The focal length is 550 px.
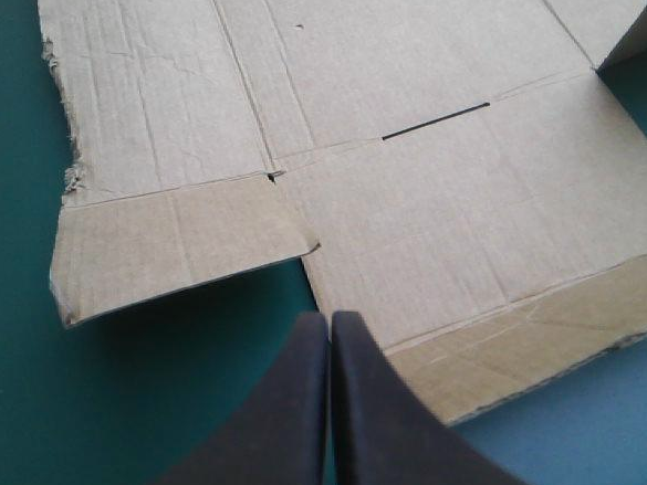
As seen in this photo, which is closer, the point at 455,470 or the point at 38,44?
the point at 455,470

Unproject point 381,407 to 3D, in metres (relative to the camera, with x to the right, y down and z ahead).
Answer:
(0.008, 0.024, 0.081)

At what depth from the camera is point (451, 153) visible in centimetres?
27.3

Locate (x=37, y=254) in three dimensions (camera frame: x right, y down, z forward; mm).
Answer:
(-138, 6, 269)

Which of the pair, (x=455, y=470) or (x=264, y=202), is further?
(x=264, y=202)

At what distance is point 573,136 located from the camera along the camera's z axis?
0.889ft

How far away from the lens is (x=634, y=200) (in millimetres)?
255

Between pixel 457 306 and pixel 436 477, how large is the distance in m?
0.18

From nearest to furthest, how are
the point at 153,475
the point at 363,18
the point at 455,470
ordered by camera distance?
the point at 455,470 → the point at 153,475 → the point at 363,18

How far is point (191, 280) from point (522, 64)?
0.21 meters

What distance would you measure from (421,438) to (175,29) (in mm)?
311

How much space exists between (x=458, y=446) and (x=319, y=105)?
9.58 inches

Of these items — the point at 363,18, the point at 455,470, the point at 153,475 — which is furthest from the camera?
the point at 363,18

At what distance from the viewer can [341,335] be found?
104 millimetres

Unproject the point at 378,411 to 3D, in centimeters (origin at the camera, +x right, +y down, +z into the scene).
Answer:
(0.8, 2.4, 8.0)

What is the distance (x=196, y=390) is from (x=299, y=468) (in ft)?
0.60

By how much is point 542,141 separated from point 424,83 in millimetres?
69

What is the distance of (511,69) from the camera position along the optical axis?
0.29 metres

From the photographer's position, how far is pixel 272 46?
12.28 inches

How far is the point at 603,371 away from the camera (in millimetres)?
227

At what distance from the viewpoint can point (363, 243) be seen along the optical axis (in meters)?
0.26

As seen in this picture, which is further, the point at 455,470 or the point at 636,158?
the point at 636,158

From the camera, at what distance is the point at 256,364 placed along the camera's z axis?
0.24 meters
